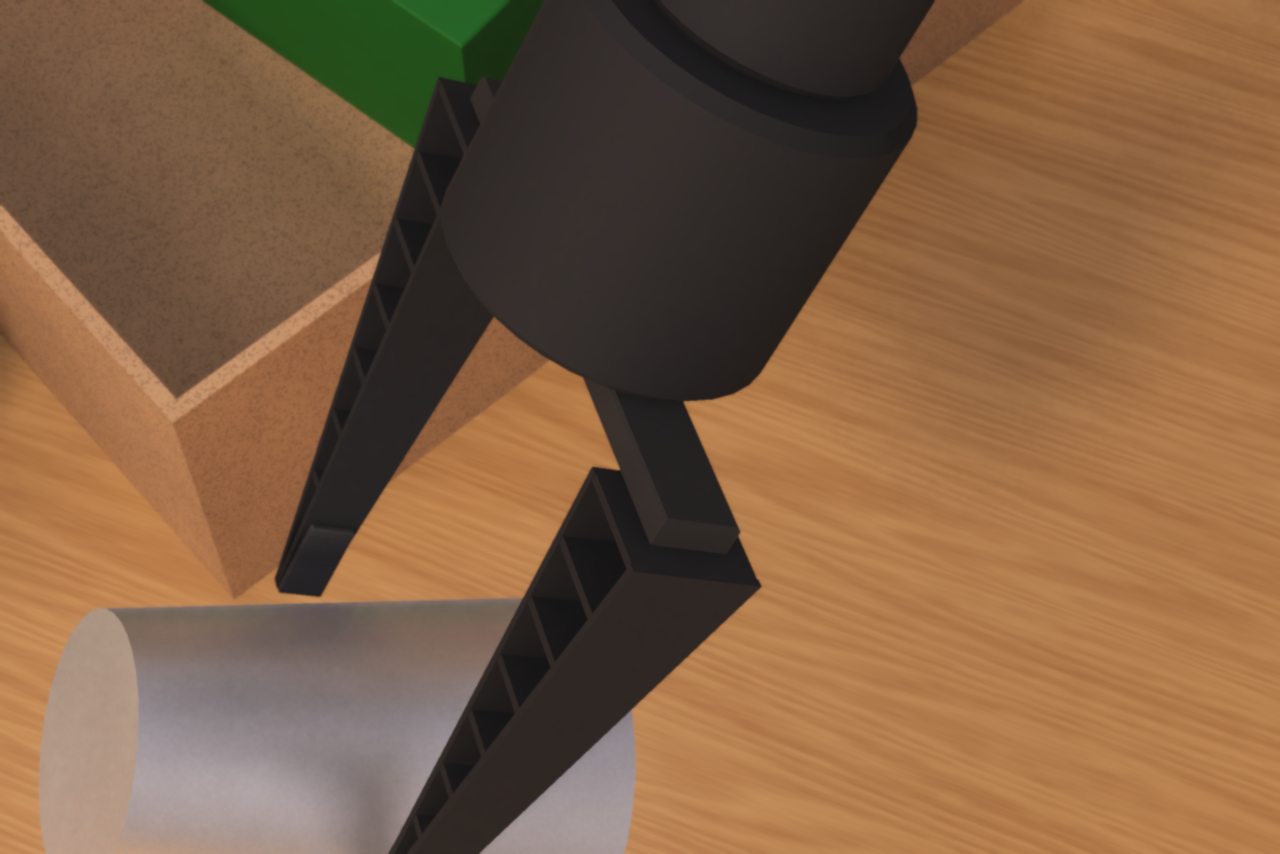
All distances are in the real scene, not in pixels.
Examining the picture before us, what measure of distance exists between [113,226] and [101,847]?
0.435 m

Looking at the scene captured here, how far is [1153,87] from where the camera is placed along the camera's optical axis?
0.901 metres

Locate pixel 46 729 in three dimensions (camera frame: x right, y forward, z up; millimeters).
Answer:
(-116, 503, -59)

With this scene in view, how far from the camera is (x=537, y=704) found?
0.420 metres

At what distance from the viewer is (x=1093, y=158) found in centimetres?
88.7

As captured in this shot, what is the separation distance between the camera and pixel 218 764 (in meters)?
0.466

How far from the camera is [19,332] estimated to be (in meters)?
0.820

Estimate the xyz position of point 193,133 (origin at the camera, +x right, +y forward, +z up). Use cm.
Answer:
(-15.4, 88.9, 10.1)

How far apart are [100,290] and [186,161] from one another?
0.057 meters

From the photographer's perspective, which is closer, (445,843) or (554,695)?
(554,695)

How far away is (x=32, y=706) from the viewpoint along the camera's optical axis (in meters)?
0.794

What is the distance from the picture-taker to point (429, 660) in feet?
1.616

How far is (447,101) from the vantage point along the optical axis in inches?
18.54

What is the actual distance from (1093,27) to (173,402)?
379mm

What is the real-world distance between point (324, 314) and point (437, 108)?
25.1cm

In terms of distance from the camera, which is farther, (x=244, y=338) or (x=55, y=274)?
(x=244, y=338)

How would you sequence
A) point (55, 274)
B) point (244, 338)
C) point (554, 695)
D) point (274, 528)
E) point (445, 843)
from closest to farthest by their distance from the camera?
point (554, 695) → point (445, 843) → point (55, 274) → point (274, 528) → point (244, 338)

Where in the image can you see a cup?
(288,731)
